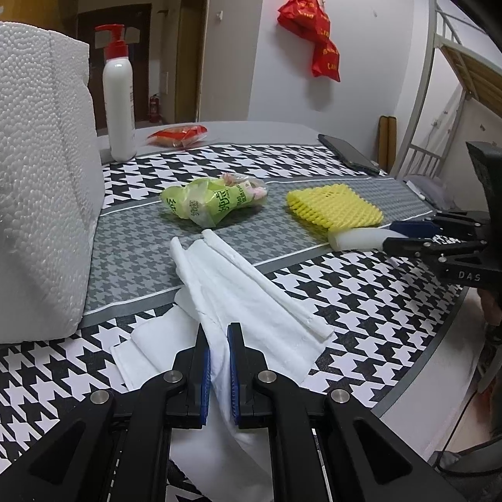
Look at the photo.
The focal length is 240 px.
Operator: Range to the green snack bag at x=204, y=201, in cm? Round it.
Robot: 17 cm
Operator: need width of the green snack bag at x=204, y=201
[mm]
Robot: 36 mm
